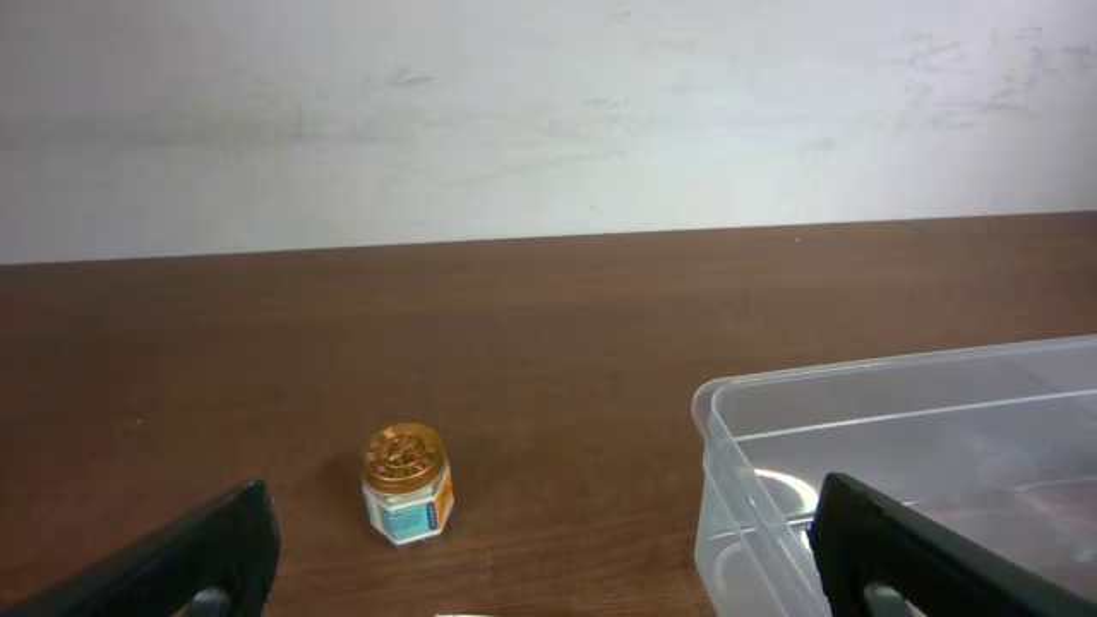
Measure the small gold-lidded jar for me, longest side. I need it in inches. Number only. 2
Compared to 2.6 inches, is the small gold-lidded jar wider? No.
